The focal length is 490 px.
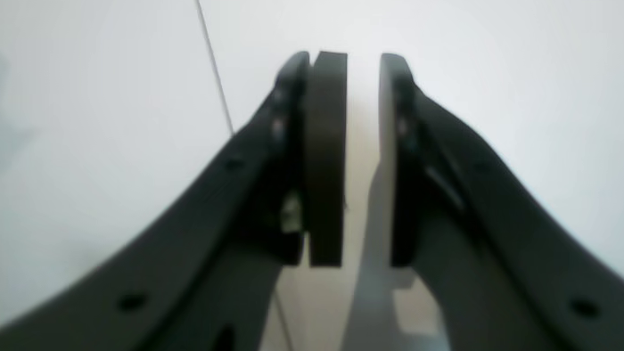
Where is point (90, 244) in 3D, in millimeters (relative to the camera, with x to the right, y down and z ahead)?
(-88, 27, 207)

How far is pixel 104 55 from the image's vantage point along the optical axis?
20.6cm

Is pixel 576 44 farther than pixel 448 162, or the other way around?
pixel 576 44

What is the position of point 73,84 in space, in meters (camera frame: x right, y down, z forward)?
(-0.098, -0.038, 0.208)

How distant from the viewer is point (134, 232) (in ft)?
0.67

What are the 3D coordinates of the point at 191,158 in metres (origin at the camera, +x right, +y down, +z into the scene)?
(-0.047, -0.007, 0.199)

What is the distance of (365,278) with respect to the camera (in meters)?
0.19

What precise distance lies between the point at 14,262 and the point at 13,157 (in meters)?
0.04

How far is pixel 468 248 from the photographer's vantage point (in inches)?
2.89

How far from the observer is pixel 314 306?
191 millimetres

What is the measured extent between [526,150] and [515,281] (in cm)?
13.0

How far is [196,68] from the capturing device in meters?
0.20

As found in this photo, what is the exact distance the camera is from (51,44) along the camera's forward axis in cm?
21.0

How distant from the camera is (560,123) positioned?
6.82 inches

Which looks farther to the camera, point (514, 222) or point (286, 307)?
point (286, 307)

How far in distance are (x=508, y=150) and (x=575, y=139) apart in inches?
0.97

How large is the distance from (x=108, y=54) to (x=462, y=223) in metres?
0.18

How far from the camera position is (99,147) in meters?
0.21

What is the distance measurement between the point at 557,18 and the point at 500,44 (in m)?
0.02

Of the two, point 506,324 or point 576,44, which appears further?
point 576,44

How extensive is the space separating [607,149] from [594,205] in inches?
0.84
